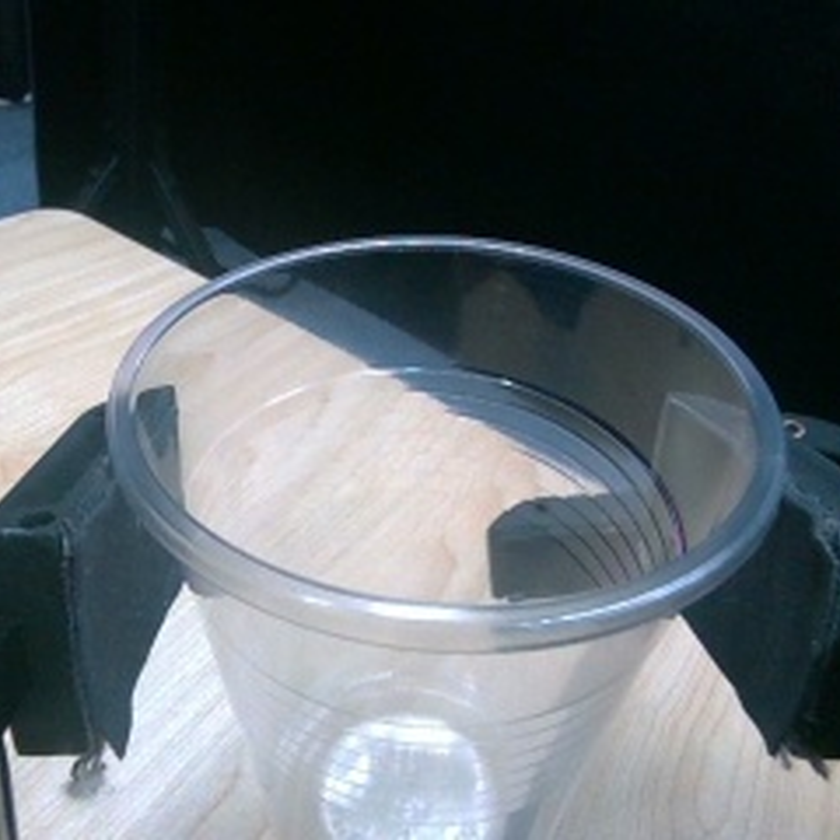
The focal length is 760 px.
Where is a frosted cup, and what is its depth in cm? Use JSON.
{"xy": [453, 474], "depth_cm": 14.1}
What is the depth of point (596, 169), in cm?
90.3
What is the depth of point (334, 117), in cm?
110.8
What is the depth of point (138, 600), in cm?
8.6
